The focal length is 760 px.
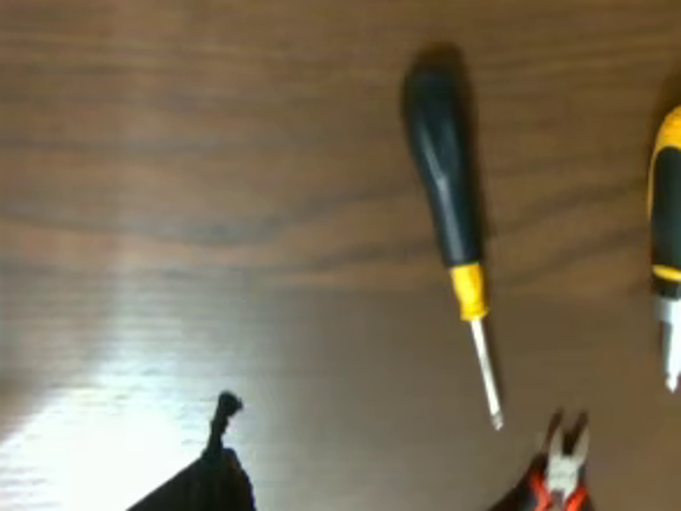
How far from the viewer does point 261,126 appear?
0.29 meters

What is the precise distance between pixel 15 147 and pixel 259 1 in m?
0.10

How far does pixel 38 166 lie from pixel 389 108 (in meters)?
0.13

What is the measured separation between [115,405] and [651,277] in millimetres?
225

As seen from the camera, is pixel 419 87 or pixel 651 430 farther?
pixel 651 430

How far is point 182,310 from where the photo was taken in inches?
12.26

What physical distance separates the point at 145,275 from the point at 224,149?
0.190 feet

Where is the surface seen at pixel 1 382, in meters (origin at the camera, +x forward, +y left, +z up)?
(0.320, 0.129, -0.049)

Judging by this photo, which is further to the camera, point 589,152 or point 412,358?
point 412,358

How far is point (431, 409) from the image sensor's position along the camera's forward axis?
1.041 ft

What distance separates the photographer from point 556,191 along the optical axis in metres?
0.30

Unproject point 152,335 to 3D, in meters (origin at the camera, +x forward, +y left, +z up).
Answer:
(0.314, 0.072, -0.031)

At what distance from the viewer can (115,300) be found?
0.31 metres

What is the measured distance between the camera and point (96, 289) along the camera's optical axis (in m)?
0.31

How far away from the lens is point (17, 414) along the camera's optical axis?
0.32m

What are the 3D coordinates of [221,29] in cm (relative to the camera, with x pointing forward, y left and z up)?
(28.8, 4.2, 8.4)

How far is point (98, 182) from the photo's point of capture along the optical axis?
0.989 ft

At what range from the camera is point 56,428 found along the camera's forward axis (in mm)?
323

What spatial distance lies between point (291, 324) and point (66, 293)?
0.281 ft

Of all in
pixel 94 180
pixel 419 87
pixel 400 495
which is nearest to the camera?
pixel 419 87

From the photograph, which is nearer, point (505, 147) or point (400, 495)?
point (505, 147)

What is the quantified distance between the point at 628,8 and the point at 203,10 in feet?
0.53

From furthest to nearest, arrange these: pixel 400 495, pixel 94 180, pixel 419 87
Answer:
pixel 400 495 → pixel 94 180 → pixel 419 87
